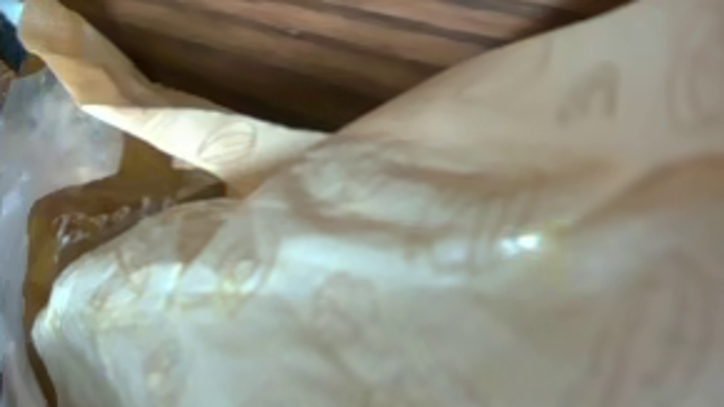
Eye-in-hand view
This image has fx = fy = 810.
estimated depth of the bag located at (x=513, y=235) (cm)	8.5
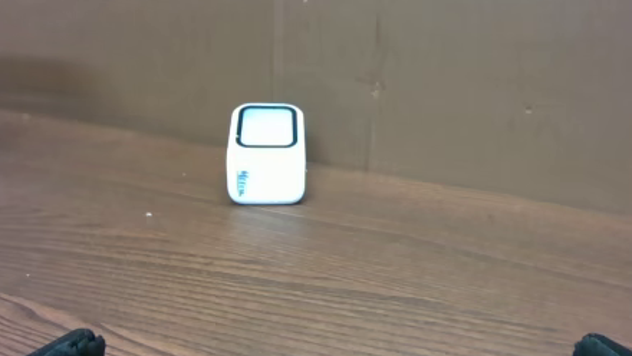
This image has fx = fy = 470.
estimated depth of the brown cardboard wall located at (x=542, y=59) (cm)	52.4
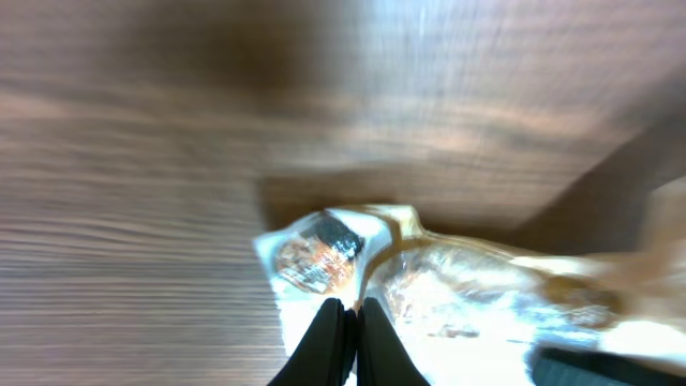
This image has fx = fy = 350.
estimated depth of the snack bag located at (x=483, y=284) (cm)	14.0
